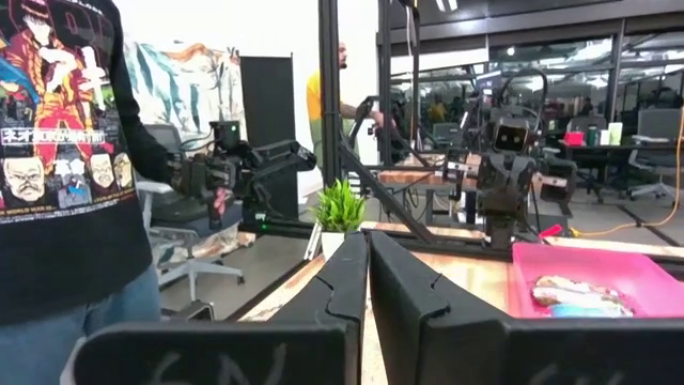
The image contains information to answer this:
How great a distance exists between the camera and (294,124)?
10.937 feet

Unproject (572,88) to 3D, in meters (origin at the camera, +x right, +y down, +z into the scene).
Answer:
(2.828, -1.232, 4.179)

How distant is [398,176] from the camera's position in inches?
69.23

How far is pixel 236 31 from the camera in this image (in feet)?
10.10

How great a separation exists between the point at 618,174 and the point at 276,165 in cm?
484.2

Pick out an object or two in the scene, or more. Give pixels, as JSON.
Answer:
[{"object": "black printed shirt", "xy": [64, 160]}]

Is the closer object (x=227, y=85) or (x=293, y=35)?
(x=227, y=85)

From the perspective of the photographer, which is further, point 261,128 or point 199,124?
point 261,128

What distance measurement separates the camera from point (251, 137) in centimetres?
330.0

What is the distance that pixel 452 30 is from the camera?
4.64 meters

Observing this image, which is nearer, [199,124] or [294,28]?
[199,124]

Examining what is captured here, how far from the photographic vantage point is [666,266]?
0.60 metres

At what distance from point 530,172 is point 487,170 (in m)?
0.06

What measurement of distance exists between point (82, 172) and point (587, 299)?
90.1 cm

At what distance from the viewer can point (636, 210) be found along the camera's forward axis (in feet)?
12.55

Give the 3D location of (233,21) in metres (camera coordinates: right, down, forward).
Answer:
(-0.933, -1.478, 3.047)

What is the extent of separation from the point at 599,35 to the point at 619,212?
6.777 feet

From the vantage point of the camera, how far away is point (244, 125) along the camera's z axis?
322.9cm
